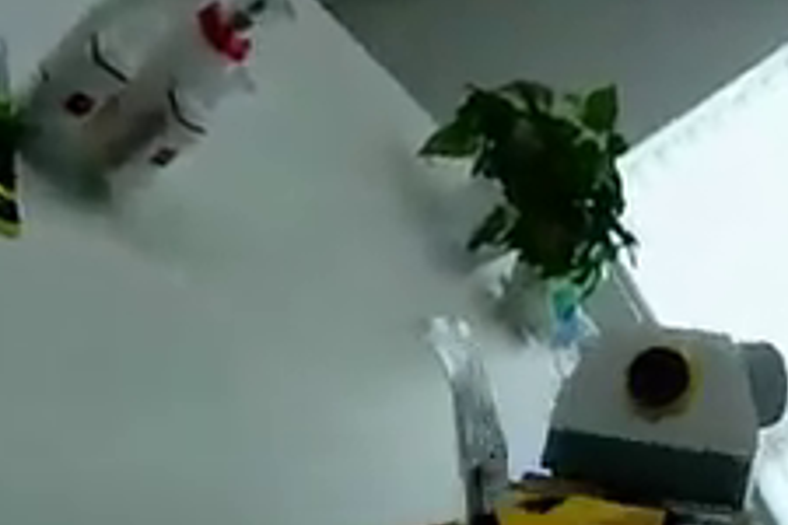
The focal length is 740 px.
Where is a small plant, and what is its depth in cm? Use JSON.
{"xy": [548, 145], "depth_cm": 118.0}
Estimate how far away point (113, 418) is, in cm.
32.4
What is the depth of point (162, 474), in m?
0.33
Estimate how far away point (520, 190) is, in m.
1.19
